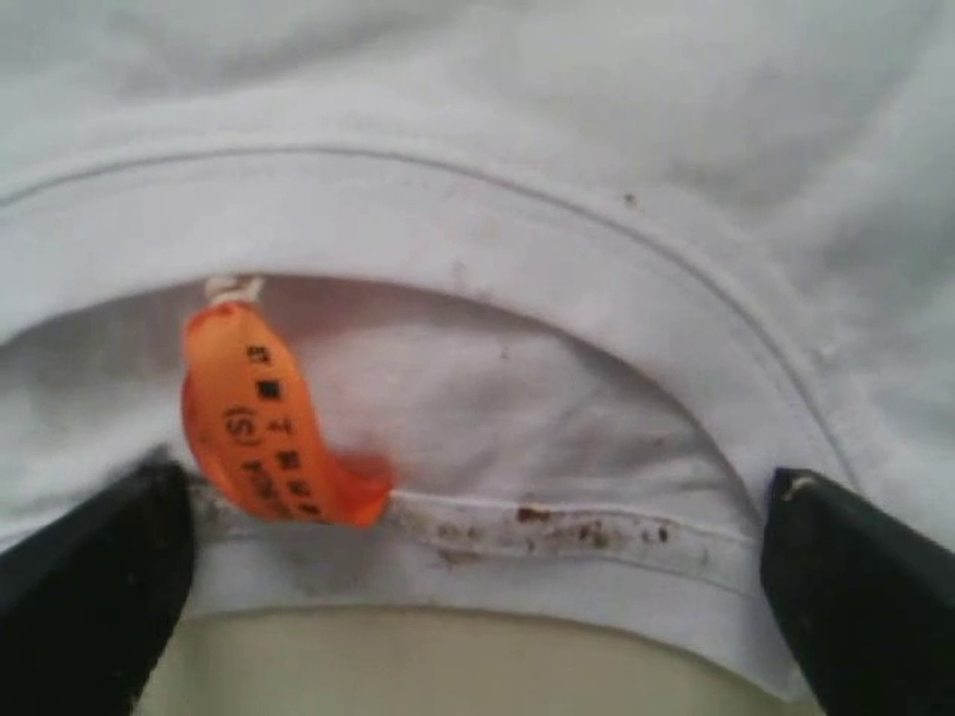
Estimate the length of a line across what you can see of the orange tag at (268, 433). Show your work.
Real span ~ 3.5 cm
Edges: (185, 329), (340, 524)
Apparent span = sqrt((340 - 185)**2 + (524 - 329)**2) = 249 px
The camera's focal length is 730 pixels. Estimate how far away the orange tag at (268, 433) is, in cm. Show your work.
Depth = focal length * real span / apparent span = 730 * 3.5 / 249 = 10.3 cm
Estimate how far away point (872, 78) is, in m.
0.108
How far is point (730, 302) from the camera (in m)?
0.112
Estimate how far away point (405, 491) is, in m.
0.117
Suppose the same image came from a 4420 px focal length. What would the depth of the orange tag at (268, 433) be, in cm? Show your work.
Depth = focal length * real span / apparent span = 4420 * 3.5 / 249 = 62.1 cm
